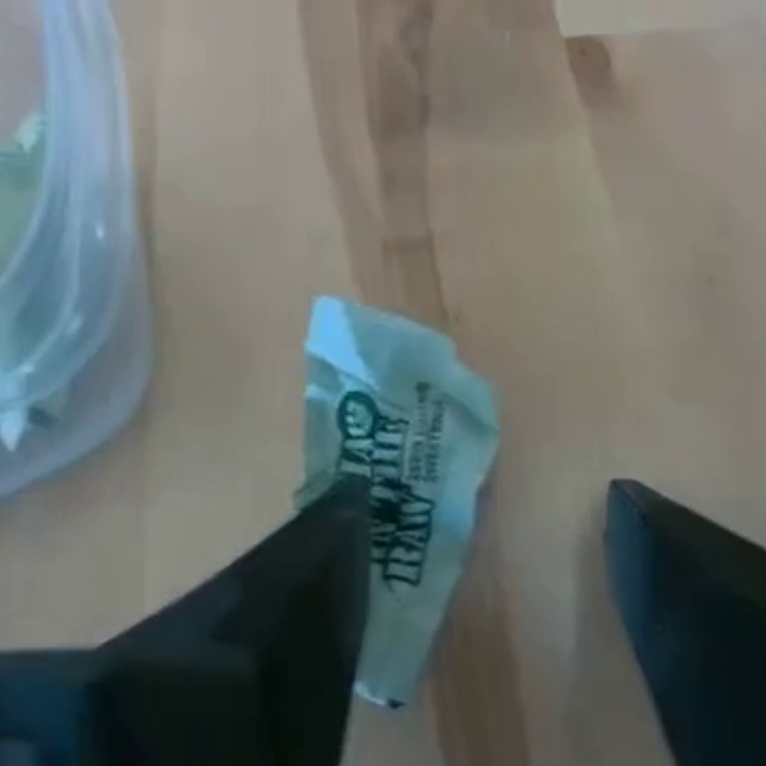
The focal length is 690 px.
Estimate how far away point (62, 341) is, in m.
0.08
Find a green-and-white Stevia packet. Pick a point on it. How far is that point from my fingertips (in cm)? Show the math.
Where the fingertips would meet: pixel (493, 510), depth: about 11.0 cm
Green-and-white Stevia packet: pixel (403, 415), depth: about 9.8 cm
Ahead = object depth - fingertip depth = 9.8 - 11.0 = -1.2 cm
Right of the fingertips: about -1.4 cm
Down from the fingertips: about -1.5 cm
Distance = sqrt(ahead^2 + right^2 + down^2) = sqrt((-1.2)^2 + (-1.4)^2 + (-1.5)^2) = 2.4 cm
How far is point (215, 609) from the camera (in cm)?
6.4
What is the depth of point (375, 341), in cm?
9.7
